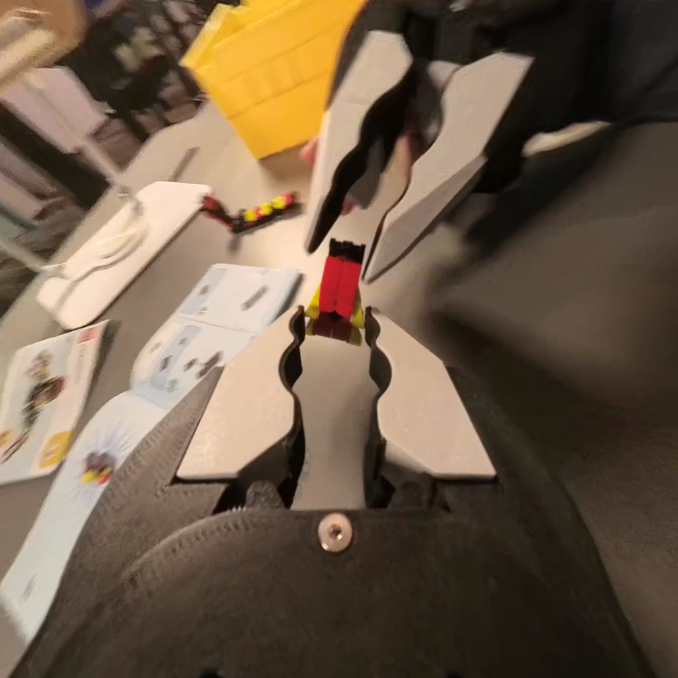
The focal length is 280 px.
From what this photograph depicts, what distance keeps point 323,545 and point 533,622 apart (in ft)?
0.105

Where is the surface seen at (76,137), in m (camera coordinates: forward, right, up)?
(0.323, -0.298, 0.229)

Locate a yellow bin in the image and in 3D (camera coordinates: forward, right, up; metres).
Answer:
(271, 73), at (0.280, -0.067, 0.261)

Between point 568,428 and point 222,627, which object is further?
point 568,428

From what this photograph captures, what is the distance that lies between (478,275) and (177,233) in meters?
0.331

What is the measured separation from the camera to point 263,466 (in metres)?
0.066

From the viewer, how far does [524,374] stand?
0.144 metres

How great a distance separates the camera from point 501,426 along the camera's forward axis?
0.075 metres

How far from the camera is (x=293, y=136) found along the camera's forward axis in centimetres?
33.7

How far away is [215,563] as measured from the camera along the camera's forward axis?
46mm

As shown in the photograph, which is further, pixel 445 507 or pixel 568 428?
pixel 568 428

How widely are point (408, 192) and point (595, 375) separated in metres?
0.121

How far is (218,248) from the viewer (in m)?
0.292

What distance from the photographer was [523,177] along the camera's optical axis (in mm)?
207

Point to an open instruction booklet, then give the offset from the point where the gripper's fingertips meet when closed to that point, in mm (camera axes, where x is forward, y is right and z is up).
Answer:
[227, 319], offset (74, -89, 0)

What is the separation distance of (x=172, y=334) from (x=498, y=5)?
267mm

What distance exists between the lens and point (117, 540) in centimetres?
5.2

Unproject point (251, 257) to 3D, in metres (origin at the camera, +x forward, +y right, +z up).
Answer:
(0.266, -0.081, 0.077)

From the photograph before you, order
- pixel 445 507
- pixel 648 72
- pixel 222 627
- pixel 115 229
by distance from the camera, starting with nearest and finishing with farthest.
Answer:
pixel 222 627
pixel 445 507
pixel 648 72
pixel 115 229
